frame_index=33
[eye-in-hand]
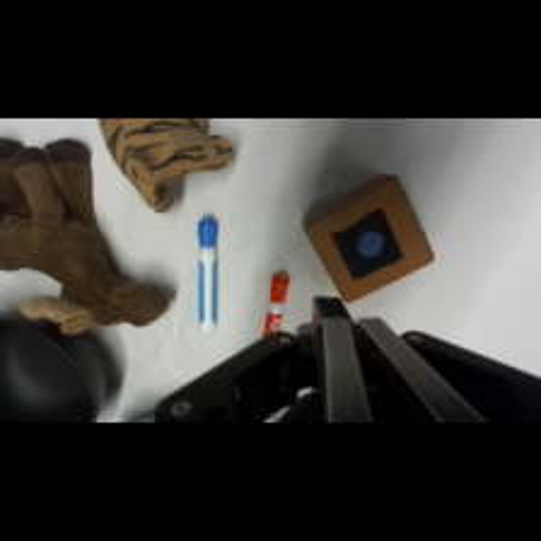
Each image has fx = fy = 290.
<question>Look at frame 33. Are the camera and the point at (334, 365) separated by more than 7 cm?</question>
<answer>Yes</answer>
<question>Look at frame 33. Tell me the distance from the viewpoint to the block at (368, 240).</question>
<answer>25.5 cm</answer>
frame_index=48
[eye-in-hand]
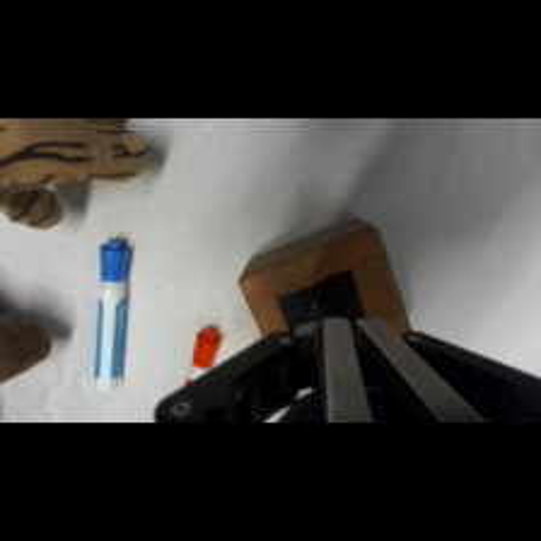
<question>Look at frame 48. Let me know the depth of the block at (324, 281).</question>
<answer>17.0 cm</answer>
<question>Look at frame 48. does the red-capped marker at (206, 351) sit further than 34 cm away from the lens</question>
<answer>No</answer>
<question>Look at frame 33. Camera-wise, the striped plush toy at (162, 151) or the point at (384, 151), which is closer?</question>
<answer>The striped plush toy at (162, 151)</answer>
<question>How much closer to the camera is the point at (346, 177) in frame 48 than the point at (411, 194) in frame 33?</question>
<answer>8.9 cm</answer>
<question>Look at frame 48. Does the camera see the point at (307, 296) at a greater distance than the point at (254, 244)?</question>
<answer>No</answer>
